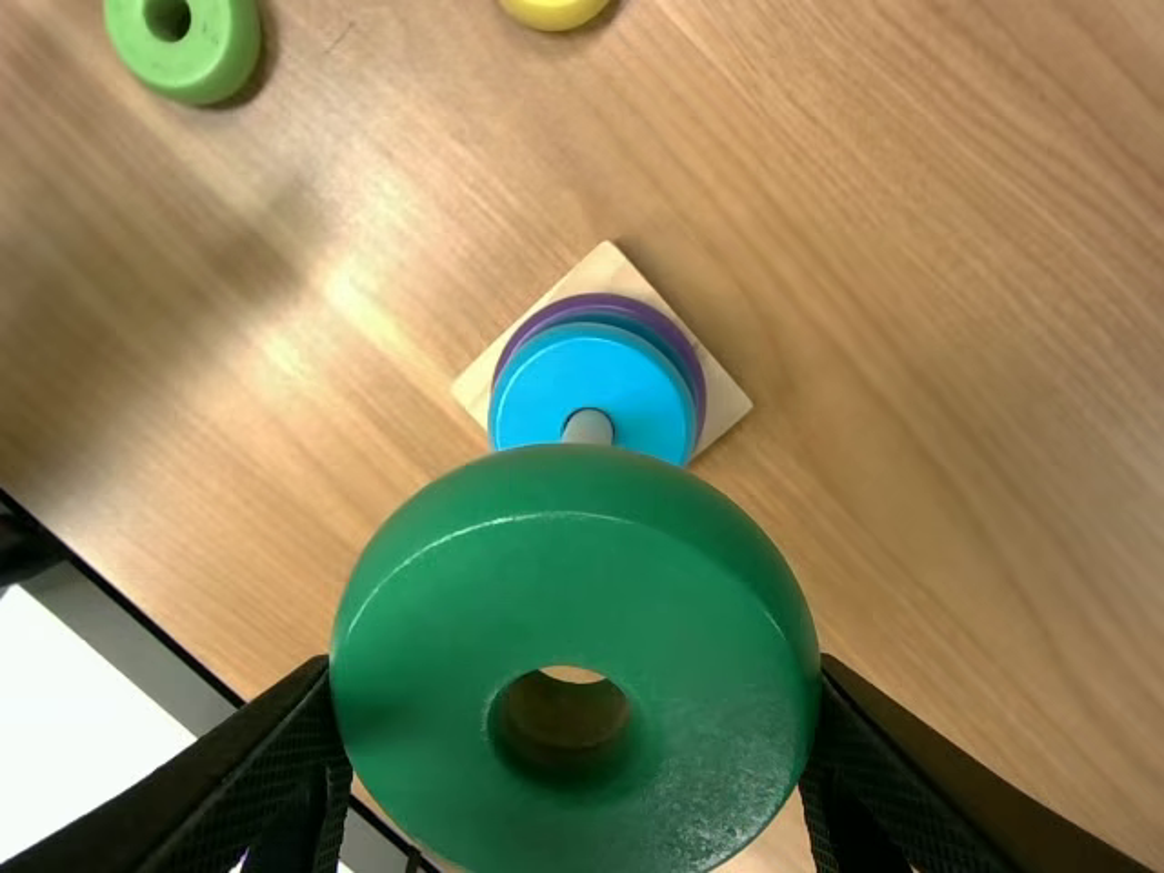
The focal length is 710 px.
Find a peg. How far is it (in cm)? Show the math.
Pixel: (590, 426)
Edge pixels: (566, 427), (612, 427)
Size in the image = 612 - 566 = 46 px
True size ≈ 1.3 cm
Distance from the camera = focal length × true size / size in the image = 710 × 1.3 / 46 = 20.1 cm
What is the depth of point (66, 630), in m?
0.341
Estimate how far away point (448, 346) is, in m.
0.288
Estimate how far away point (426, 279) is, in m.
0.282
